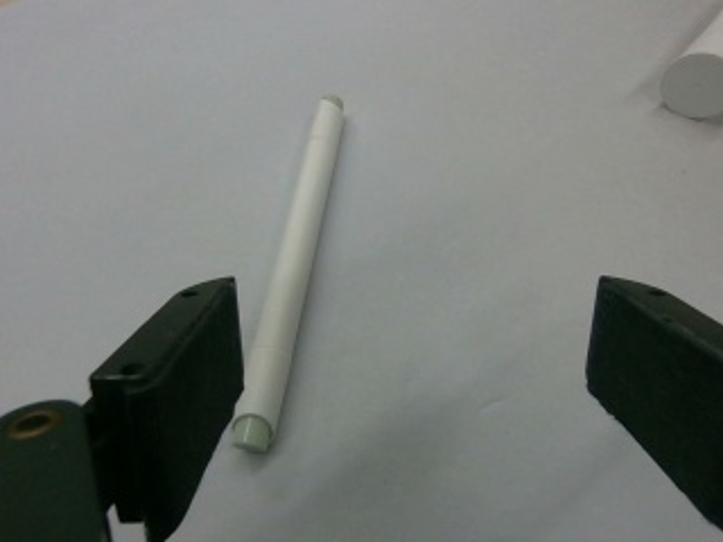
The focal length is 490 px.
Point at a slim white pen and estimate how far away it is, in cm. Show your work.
Pixel: (290, 265)
Opposite edges: (274, 268), (311, 278)
Apparent span = sqrt((311 - 274)^2 + (278 - 268)^2) = 38 px
Real span: about 1.3 cm
Distance from the camera = focal length * real span / apparent span = 490 * 1.3 / 38 = 16.8 cm
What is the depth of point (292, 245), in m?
0.17
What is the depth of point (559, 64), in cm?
22.7
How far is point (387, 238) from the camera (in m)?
0.18
